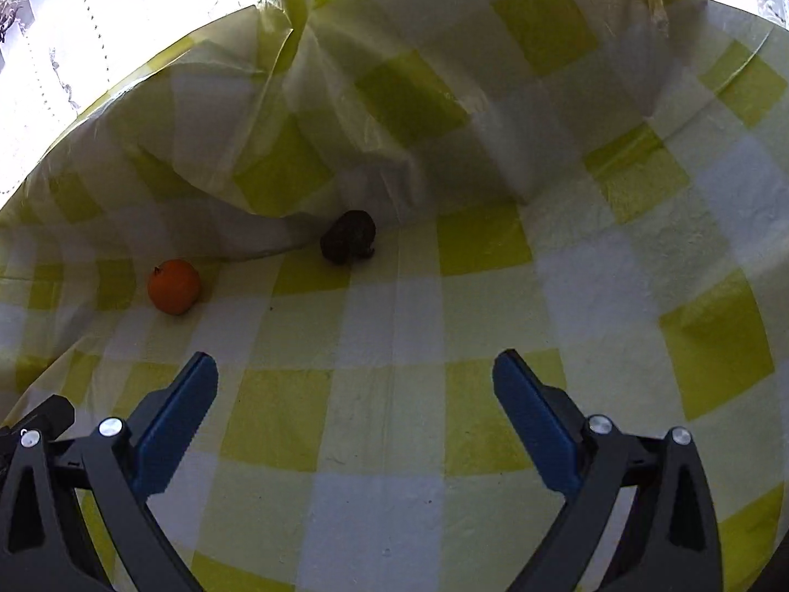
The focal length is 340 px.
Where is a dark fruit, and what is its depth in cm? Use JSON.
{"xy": [347, 244], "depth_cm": 21.2}
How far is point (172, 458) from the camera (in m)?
0.069
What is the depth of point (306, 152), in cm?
20.2
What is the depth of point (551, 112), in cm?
17.3
